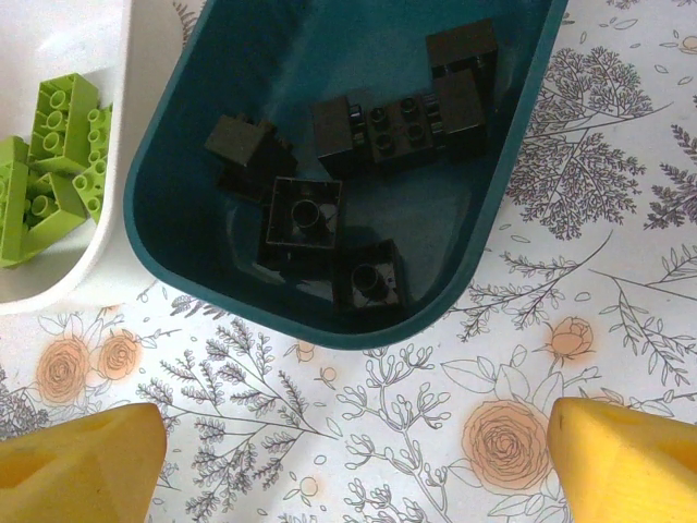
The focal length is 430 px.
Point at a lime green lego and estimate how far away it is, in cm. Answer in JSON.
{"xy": [59, 146], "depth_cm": 27.5}
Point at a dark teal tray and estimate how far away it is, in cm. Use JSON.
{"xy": [267, 59], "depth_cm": 25.2}
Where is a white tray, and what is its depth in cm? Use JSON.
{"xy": [122, 44], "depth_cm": 21.9}
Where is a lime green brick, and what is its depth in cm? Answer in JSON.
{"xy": [15, 173], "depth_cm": 25.9}
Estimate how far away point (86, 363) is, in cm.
25.9
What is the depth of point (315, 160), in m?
0.244
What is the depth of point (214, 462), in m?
0.224
